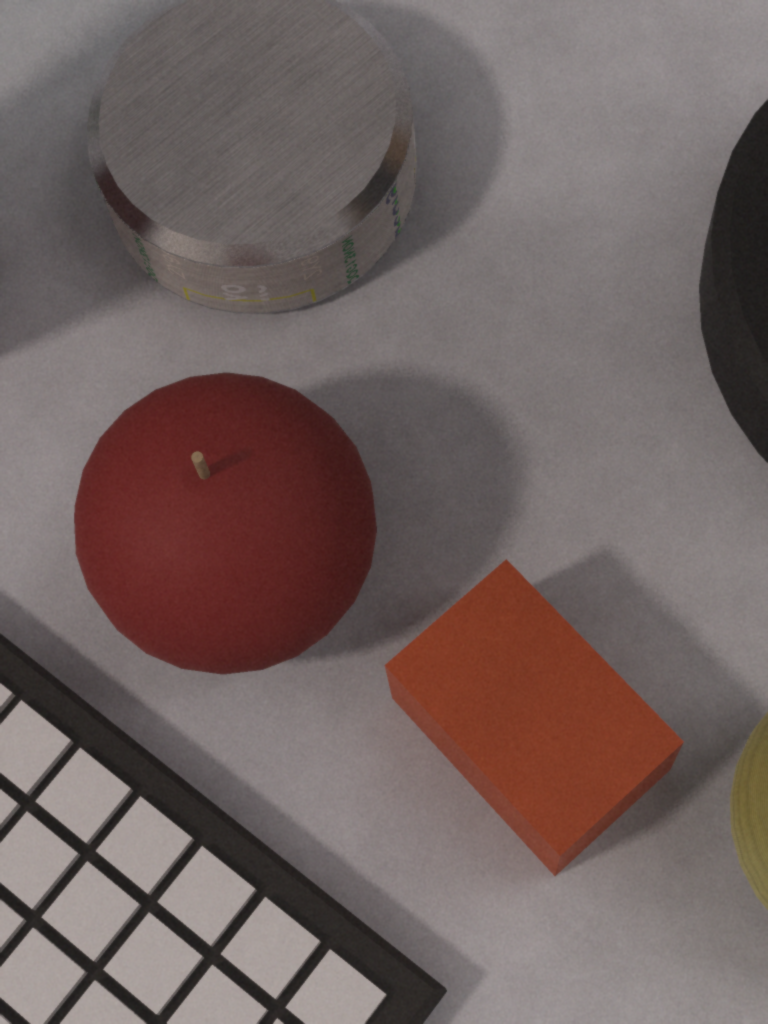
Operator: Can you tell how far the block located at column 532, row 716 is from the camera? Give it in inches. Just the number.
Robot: 15.3
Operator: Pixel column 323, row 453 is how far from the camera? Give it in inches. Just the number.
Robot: 15.3
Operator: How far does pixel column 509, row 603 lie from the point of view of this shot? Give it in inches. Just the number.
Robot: 15.7
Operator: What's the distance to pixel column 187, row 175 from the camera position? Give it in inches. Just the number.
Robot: 17.3
